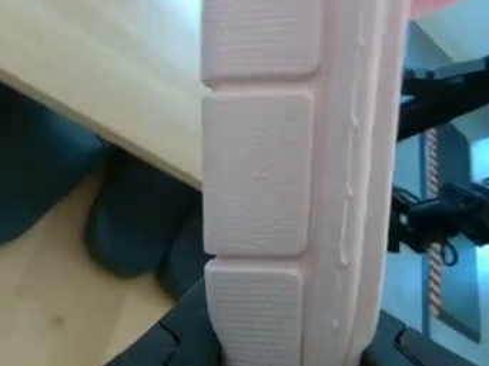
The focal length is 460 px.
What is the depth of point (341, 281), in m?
0.071
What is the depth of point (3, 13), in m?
0.281
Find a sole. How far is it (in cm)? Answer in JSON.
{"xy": [308, 2], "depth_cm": 6.6}
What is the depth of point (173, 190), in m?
0.463
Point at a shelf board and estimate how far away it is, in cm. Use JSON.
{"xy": [67, 16], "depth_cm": 31.0}
